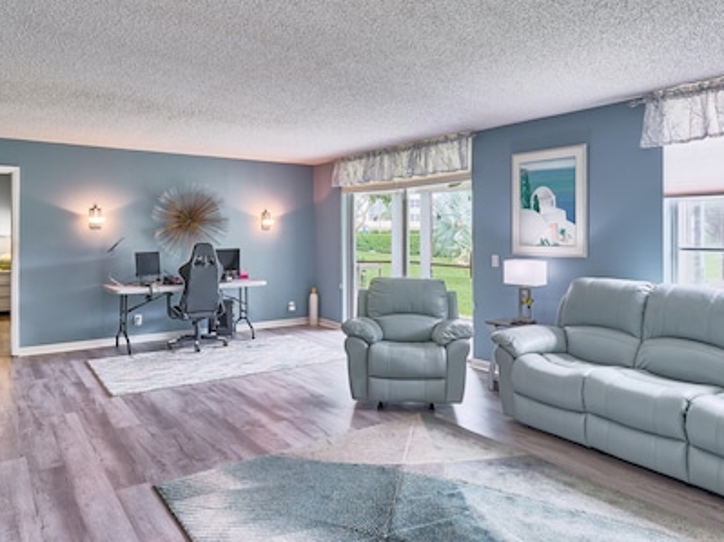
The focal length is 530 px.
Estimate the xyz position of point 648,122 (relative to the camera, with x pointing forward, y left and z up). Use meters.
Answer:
(4.04, -2.10, 1.12)

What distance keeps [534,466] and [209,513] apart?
1.85 m

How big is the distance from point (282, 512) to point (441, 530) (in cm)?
75

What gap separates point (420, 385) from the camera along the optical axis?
413cm

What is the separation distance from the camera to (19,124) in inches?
184

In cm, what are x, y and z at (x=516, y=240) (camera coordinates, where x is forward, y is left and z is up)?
(515, -143, 32)

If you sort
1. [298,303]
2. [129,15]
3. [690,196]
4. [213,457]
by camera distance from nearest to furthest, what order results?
1. [129,15]
2. [213,457]
3. [690,196]
4. [298,303]

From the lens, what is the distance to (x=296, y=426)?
3.79 metres

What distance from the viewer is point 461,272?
242 inches

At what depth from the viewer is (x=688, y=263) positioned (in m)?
4.17

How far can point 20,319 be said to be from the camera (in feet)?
18.3

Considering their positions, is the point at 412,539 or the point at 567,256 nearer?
the point at 412,539

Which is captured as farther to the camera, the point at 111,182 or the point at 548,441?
the point at 111,182

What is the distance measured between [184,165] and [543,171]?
14.2 ft

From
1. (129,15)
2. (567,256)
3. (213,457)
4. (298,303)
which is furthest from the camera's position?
(298,303)

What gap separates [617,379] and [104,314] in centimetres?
538

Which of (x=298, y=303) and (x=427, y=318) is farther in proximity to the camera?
(x=298, y=303)

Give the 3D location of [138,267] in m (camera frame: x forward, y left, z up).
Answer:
(6.06, 2.69, 0.06)

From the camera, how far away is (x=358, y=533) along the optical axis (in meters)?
2.50

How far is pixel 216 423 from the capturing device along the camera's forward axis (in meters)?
3.82

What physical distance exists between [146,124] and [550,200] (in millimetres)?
3822

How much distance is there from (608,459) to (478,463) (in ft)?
2.69

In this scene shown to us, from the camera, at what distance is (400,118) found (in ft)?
15.7
